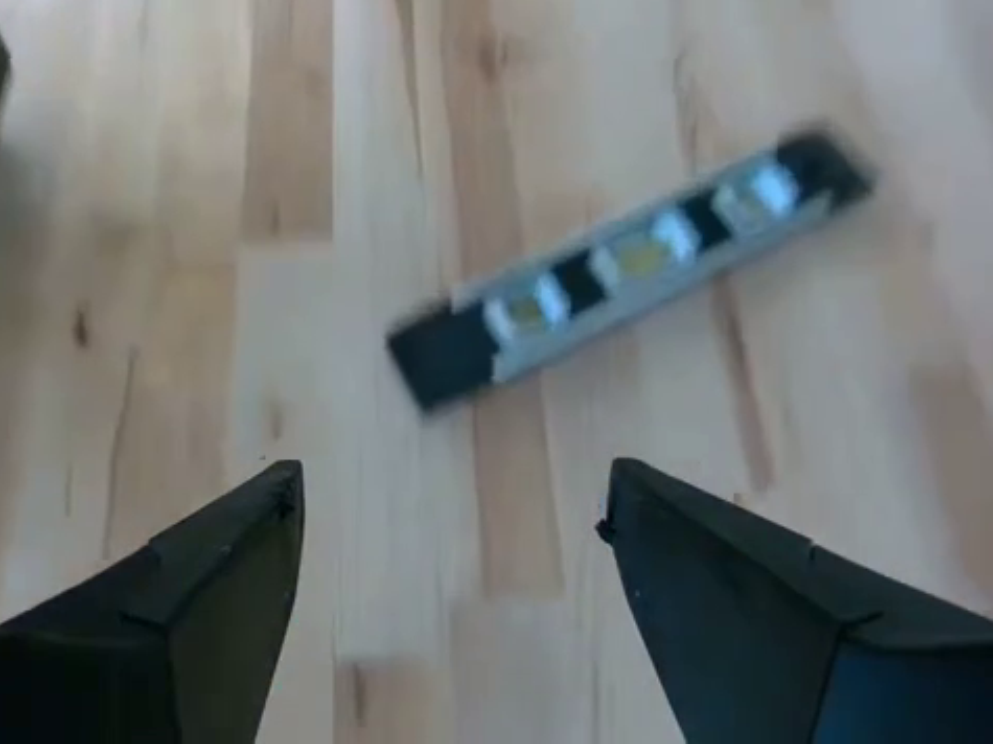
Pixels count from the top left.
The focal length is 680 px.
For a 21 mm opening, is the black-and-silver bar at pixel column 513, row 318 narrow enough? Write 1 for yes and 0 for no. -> 0
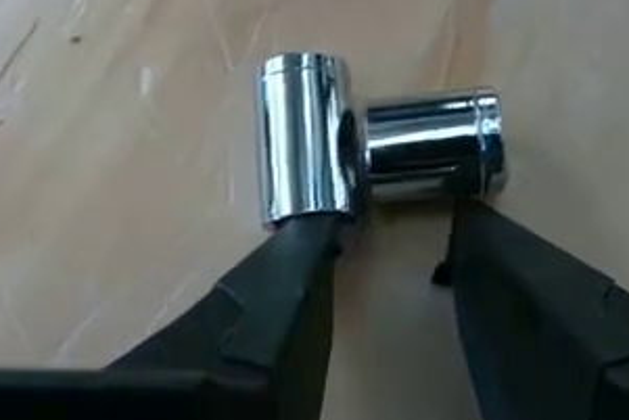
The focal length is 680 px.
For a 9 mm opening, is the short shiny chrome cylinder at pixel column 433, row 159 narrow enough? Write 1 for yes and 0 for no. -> 0
